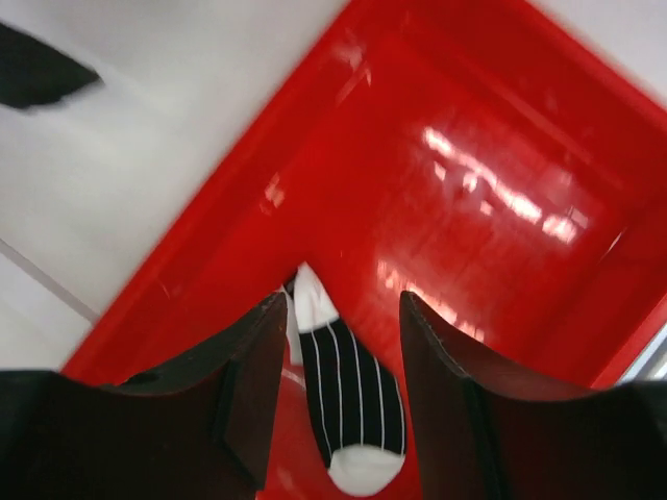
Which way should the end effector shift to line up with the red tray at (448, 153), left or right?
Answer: right
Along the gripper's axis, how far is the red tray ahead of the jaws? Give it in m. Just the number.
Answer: 0.205
